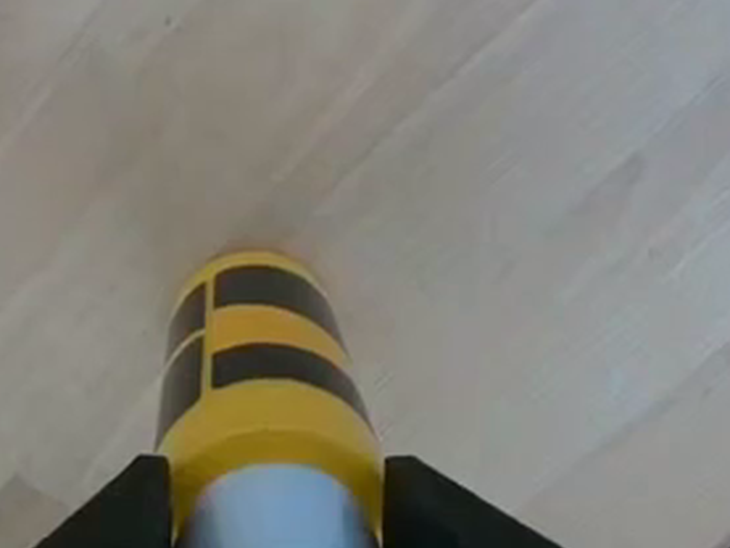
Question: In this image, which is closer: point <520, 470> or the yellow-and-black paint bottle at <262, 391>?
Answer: yellow-and-black paint bottle at <262, 391>

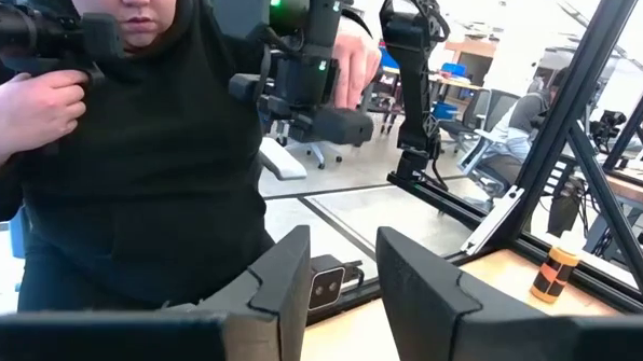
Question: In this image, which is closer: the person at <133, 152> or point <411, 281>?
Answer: point <411, 281>

